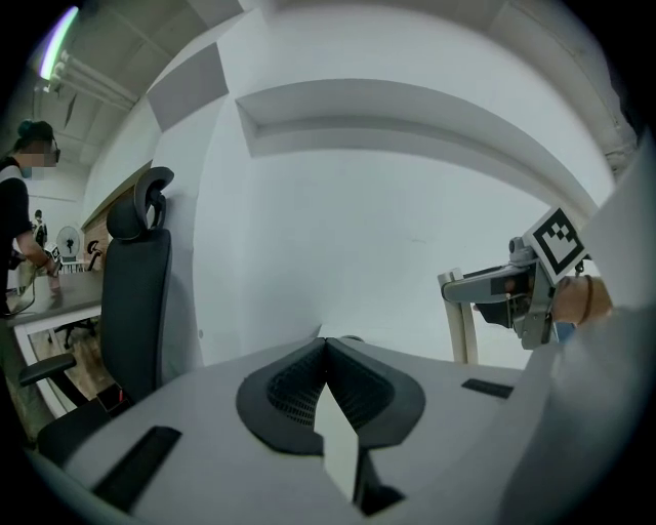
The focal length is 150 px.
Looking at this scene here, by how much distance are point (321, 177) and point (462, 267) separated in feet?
1.76

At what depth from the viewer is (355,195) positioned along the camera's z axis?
1.426 feet

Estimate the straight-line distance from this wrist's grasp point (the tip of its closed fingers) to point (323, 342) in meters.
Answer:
0.01

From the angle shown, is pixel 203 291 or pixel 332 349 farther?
pixel 203 291

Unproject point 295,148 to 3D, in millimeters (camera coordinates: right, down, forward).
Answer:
(-103, -386, 445)

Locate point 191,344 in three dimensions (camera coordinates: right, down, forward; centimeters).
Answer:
(-37.7, 22.7, 32.0)

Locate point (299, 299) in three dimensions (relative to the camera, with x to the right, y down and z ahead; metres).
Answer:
(-0.083, 0.117, 0.473)

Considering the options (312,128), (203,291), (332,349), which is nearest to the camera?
(332,349)

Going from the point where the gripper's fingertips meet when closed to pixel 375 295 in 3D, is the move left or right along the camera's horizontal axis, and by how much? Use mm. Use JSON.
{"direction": "right", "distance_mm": 139}

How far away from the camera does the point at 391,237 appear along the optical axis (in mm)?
430

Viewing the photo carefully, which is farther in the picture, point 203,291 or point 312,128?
point 312,128

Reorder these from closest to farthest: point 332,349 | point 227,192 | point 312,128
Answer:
point 332,349, point 227,192, point 312,128

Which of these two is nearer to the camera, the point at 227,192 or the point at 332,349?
the point at 332,349

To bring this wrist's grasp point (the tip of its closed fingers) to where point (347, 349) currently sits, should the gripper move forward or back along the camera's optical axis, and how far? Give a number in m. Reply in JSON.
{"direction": "back", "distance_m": 0.020}

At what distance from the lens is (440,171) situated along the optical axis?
1.297ft

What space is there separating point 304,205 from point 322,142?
0.757ft

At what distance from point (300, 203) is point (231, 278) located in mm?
323

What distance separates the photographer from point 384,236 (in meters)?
0.43

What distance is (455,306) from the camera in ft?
0.50

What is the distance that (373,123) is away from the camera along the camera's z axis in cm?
40.8

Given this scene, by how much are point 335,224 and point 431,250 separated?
0.30 metres

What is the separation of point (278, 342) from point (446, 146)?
915 millimetres

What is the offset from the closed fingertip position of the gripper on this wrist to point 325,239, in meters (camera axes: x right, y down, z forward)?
(-0.011, -0.122, 0.342)

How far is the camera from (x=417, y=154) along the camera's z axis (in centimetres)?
40.1

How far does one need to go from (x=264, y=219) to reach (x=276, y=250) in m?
0.11

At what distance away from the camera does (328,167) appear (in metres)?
0.44

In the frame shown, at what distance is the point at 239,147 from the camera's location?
0.40 metres
